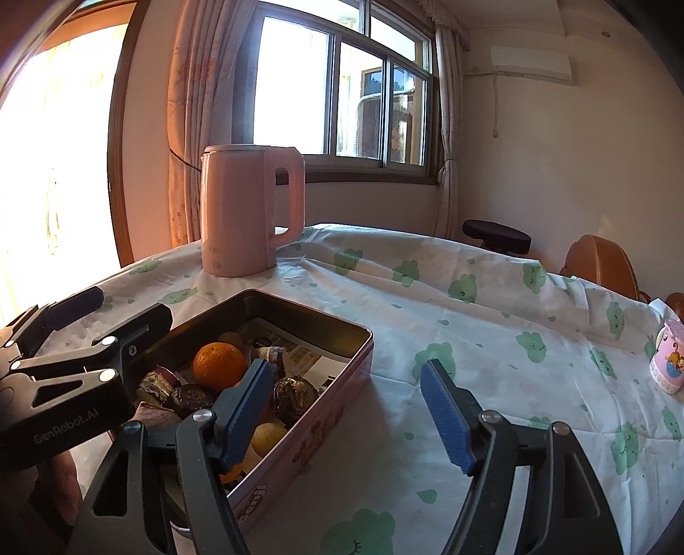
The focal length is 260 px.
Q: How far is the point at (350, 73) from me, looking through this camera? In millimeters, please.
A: Looks like 1236 mm.
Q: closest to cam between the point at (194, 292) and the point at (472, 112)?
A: The point at (194, 292) is in front.
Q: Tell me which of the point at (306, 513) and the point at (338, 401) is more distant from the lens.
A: That's the point at (338, 401).
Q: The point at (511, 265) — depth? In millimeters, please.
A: Its depth is about 350 mm.
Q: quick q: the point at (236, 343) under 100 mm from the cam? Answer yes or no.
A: no
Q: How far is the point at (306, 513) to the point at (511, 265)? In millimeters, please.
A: Somewhere around 409 mm.
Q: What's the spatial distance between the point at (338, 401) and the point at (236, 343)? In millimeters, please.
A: I get 118 mm.
